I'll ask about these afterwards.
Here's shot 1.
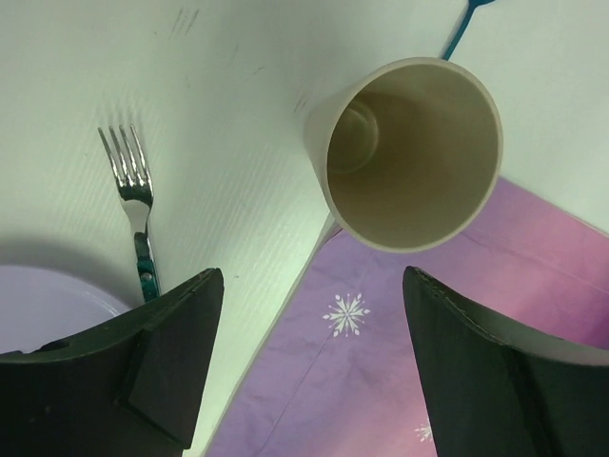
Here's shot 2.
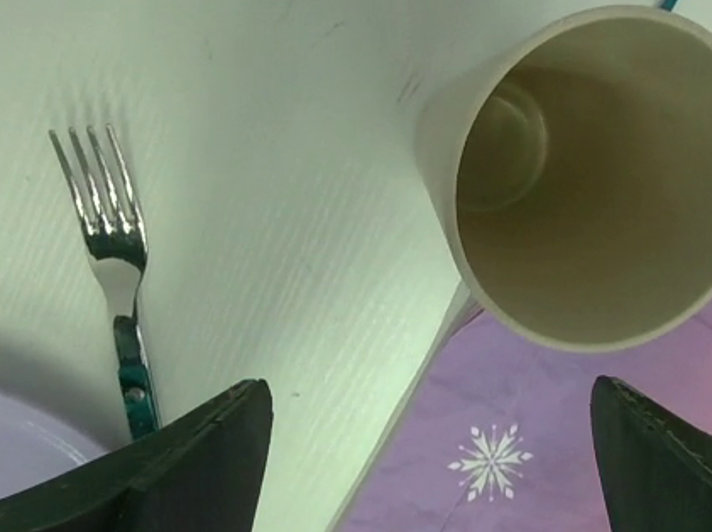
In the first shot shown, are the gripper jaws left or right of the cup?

left

